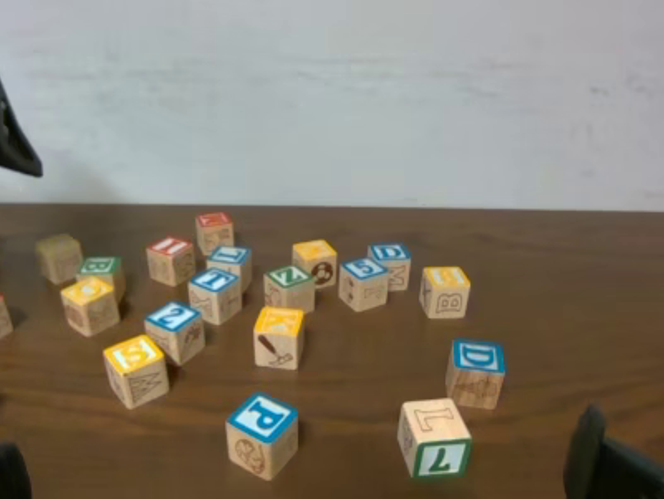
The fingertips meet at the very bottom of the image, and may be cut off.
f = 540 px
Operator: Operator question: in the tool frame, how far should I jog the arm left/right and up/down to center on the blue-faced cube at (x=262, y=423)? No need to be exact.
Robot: It's 2 cm to the left and 11 cm down in the gripper's frame.
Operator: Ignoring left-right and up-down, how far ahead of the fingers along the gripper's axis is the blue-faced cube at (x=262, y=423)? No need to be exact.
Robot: 16 cm more.
